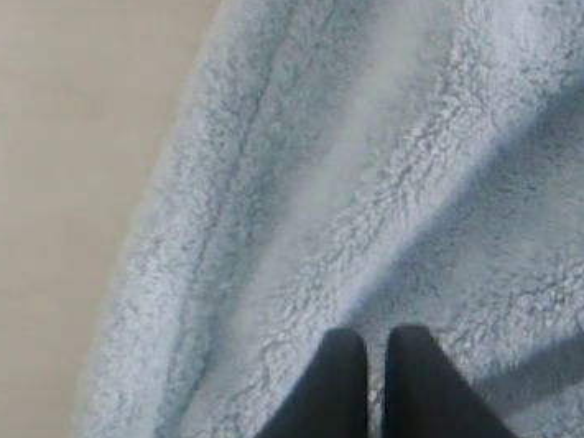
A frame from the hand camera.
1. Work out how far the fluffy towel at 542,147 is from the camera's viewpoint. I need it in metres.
~0.174 m.
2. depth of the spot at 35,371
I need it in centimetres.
~17.9 cm.
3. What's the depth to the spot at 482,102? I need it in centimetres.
~15.6 cm.
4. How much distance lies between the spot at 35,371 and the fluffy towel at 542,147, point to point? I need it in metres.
~0.119 m.
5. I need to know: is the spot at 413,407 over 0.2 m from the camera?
No.
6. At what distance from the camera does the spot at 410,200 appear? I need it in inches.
~6.3 in.
